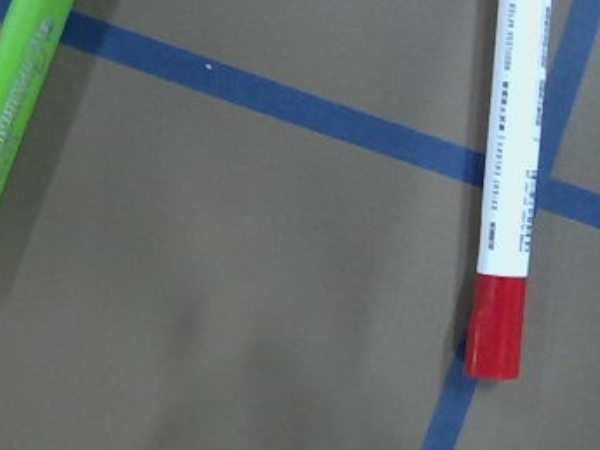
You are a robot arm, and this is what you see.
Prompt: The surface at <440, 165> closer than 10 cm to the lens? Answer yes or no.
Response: no

